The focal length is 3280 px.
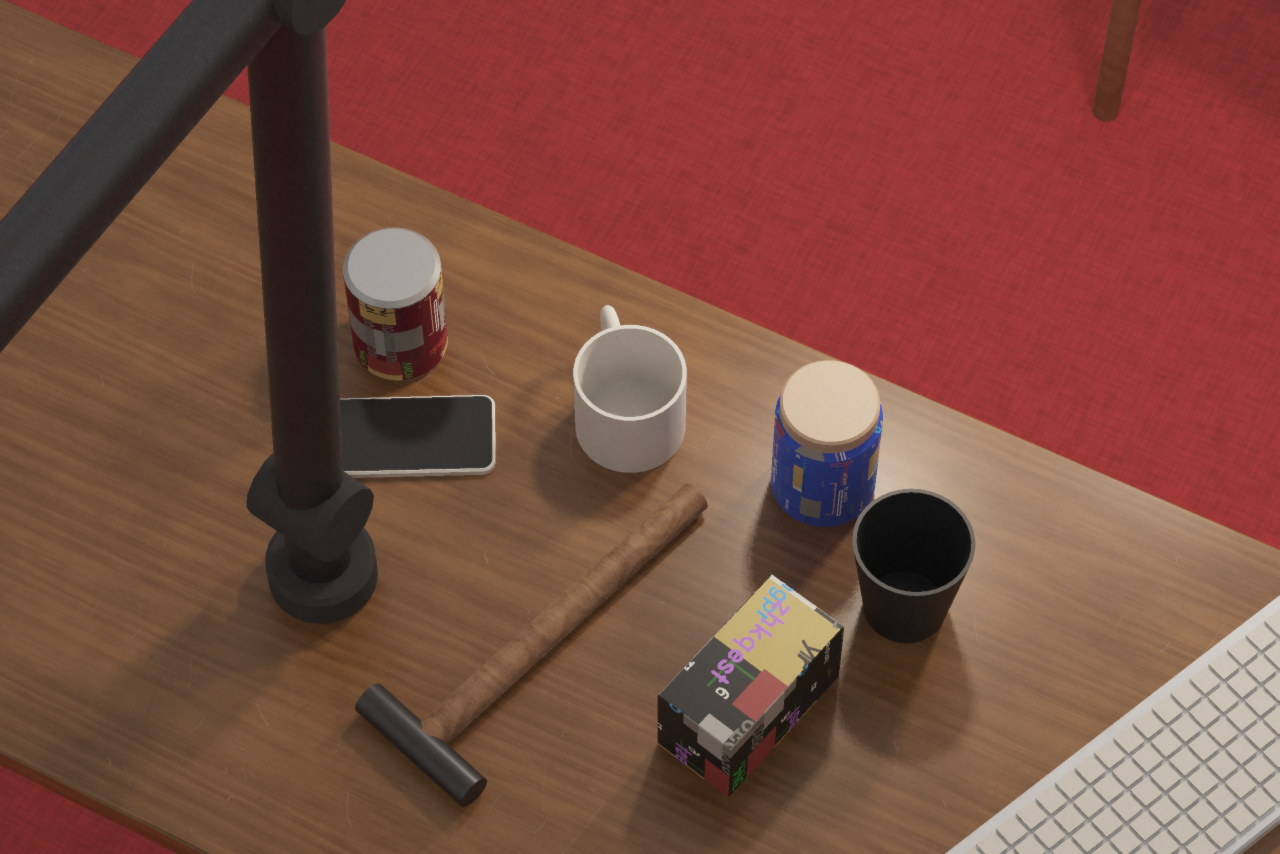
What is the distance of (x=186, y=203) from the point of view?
2.638 meters

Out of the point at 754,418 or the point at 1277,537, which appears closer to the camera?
the point at 754,418

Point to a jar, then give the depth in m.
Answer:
(826, 443), 2.378 m

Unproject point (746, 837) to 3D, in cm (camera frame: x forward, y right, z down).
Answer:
(234.8, 7.6, 29.4)

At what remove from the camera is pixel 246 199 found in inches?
103.93

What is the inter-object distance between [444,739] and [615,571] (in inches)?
7.20

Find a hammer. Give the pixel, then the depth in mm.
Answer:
(519, 655), 2397 mm

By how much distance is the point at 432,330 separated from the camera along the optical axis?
8.229 ft

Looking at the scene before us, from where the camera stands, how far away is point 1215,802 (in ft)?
7.685

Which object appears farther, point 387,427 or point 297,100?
point 387,427

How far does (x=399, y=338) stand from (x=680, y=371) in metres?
0.215

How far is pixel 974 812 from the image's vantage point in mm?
2357

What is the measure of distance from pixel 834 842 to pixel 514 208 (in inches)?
47.46

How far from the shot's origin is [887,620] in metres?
2.396

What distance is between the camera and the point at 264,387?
2.547m

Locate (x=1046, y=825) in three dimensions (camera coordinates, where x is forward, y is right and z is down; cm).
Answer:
(233.3, 28.9, 28.3)

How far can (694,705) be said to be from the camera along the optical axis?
7.592ft

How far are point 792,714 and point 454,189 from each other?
117.3 centimetres

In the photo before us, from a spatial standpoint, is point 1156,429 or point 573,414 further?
point 1156,429
